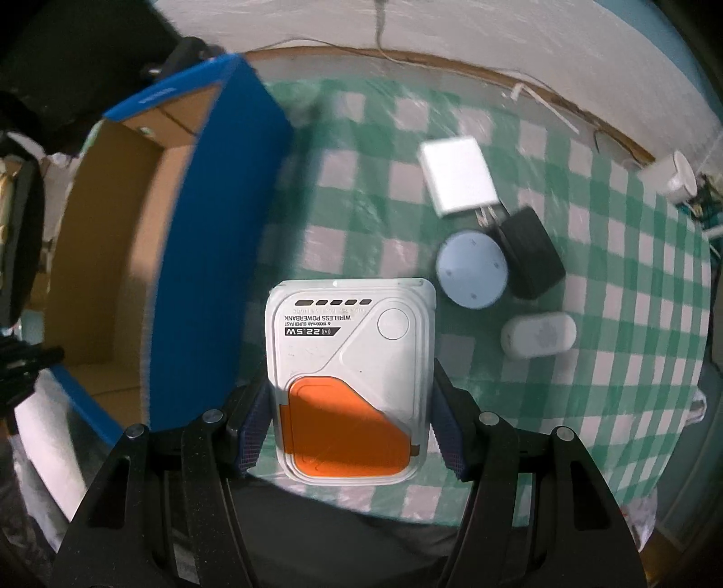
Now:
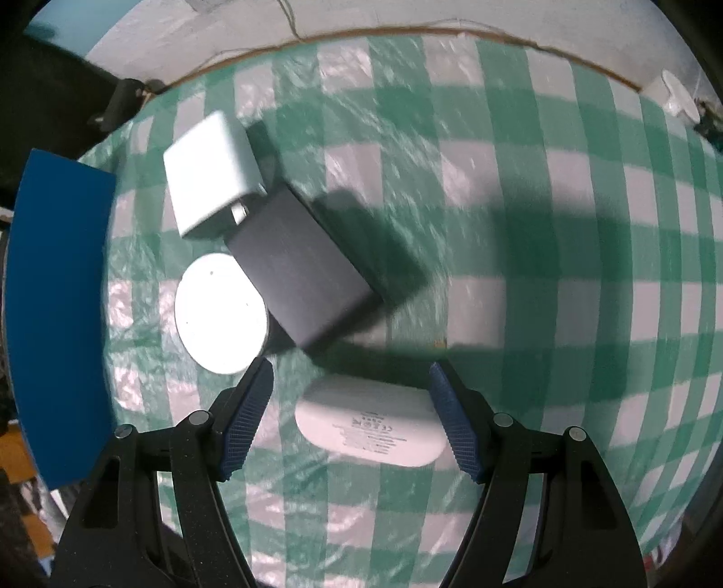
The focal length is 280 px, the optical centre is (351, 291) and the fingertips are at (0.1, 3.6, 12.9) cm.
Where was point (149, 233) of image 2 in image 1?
[374, 195]
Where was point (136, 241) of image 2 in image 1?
[359, 197]
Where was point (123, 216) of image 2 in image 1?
[337, 169]
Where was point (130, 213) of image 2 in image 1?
[350, 171]
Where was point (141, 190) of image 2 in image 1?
[363, 155]
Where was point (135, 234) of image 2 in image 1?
[357, 190]
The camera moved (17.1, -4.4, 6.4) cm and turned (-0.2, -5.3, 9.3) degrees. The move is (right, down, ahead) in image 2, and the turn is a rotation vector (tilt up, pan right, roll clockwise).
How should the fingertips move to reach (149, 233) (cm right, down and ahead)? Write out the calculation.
Match in image 1: (374, 195)
Lens distortion: too large to triangulate
Depth by eye ≈ 15.9 cm
Right of the camera ≈ -14.5 cm
Down from the camera ≈ -4.1 cm
From the fingertips = (right, down, depth) - fingertips = (-14.5, -4.1, 15.9) - (0.1, 3.6, 12.9) = (-14.6, -7.7, 3.0) cm
If I closed now, would that point be between the fingertips? no
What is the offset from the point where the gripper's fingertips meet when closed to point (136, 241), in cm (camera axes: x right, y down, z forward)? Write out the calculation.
Match in image 1: (359, 197)
Lens distortion: too large to triangulate
Depth by eye ≈ 16.1 cm
Right of the camera ≈ -16.1 cm
Down from the camera ≈ -3.7 cm
From the fingertips = (right, down, depth) - fingertips = (-16.1, -3.7, 16.1) - (0.1, 3.6, 12.9) = (-16.2, -7.3, 3.2) cm
If I closed now, would that point be between the fingertips? no
